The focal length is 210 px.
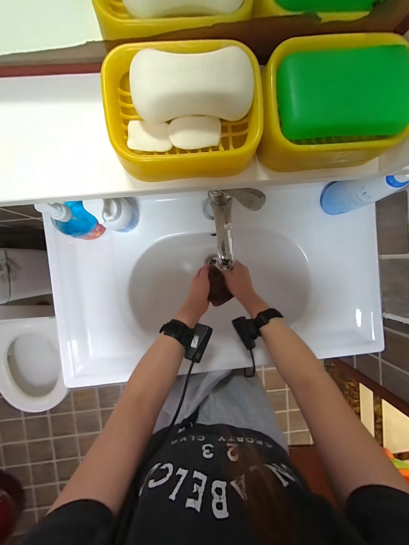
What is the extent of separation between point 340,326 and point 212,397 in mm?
400

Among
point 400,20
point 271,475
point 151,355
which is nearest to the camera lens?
point 400,20

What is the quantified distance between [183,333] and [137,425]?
167mm

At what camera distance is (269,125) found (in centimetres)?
17.0

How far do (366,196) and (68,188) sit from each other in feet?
1.69

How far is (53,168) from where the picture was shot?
0.849ft

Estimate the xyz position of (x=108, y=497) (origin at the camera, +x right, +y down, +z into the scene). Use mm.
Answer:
(-93, 219, 204)

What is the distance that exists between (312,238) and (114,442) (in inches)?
23.56

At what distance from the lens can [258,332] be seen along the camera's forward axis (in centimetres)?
45.2

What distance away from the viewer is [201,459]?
9.62 inches

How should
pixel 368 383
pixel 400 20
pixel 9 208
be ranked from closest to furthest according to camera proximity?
pixel 400 20 < pixel 9 208 < pixel 368 383

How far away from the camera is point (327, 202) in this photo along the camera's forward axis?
1.631 ft

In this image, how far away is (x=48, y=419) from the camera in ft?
4.46

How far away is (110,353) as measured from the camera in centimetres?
52.7

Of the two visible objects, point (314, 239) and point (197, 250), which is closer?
point (314, 239)

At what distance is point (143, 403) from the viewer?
1.055ft

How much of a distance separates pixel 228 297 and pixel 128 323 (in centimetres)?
26.7

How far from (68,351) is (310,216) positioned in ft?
2.28

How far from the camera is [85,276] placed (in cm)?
51.6

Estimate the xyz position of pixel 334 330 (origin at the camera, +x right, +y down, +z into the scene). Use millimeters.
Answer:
(365, 162, 590)

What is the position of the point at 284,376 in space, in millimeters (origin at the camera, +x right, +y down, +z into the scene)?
(149, 194, 391)

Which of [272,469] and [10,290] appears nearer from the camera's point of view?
[272,469]
